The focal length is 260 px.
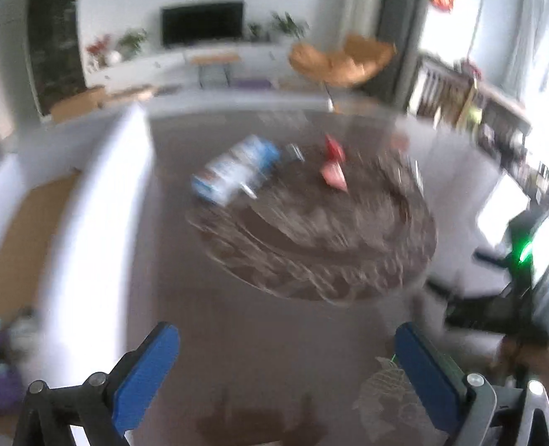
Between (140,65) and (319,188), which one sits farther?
(140,65)

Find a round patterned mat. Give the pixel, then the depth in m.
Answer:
(317, 233), 0.322 m

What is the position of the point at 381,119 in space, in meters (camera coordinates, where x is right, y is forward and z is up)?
(0.303, 0.658, 0.305)

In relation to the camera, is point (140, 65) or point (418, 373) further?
point (140, 65)

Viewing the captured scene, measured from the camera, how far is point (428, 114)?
2.124 m

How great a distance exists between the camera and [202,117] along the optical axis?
0.558m

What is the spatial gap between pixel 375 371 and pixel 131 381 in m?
0.221

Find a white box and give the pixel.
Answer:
(96, 220)

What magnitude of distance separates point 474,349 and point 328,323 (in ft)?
0.646

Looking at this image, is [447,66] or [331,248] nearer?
[331,248]

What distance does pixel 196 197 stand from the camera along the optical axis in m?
0.355

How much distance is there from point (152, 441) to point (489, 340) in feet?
1.314

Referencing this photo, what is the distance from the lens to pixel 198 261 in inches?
11.06

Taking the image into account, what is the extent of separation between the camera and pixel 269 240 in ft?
1.011

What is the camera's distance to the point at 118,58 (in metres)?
2.090

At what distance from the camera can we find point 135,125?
1.144ft

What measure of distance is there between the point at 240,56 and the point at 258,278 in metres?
2.689

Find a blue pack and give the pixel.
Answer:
(237, 168)

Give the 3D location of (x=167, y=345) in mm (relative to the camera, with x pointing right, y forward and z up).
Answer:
(-47, 95, -52)

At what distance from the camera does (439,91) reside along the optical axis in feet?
6.220
